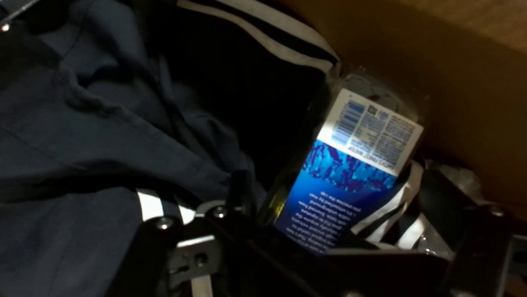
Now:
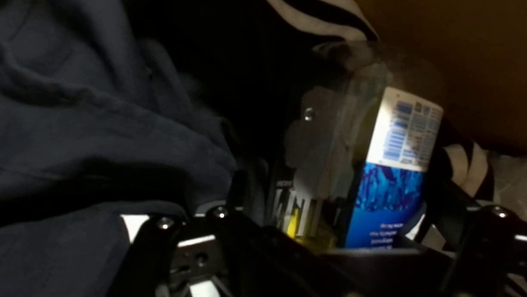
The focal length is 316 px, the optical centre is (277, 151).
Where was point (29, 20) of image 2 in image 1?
[77, 43]
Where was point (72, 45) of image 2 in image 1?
[104, 62]
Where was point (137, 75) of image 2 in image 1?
[147, 84]
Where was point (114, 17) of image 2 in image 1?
[134, 44]
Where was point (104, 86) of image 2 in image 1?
[124, 92]
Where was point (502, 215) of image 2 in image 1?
on the gripper
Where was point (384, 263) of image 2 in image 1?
on the gripper
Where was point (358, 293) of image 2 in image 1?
on the gripper
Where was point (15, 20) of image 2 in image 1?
[68, 43]
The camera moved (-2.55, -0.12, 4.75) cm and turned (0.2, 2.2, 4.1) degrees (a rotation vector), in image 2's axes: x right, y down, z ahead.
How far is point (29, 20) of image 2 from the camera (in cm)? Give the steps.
Match in image 1: (77, 43)
Lens distortion: small
Without the rotation = (77, 43) rotated by (-0.2, -2.2, -4.1) degrees = (52, 57)
Disparity in y = 57 − 20 = 37 px
Pixels from centre = 57 − 151 = -94 px
Depth = (focal length × move down − pixels from centre × move ahead) ÷ disparity = (316 × (-0.12) − (-94) × 4.75) ÷ 37 = (-37.92 − (-446.5)) ÷ 37 = 408.58 ÷ 37 = 11.0 cm
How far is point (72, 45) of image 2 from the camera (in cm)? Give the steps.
Match in image 1: (104, 62)
Lens distortion: small
Without the rotation = (104, 62) rotated by (-0.2, -2.2, -4.1) degrees = (82, 74)
Disparity in y = 74 − 45 = 29 px
Pixels from centre = 74 − 151 = -77 px
Depth = (focal length × move down − pixels from centre × move ahead) ÷ disparity = (316 × (-0.12) − (-77) × 4.75) ÷ 29 = (-37.92 − (-365.75)) ÷ 29 = 327.83 ÷ 29 = 11.3 cm
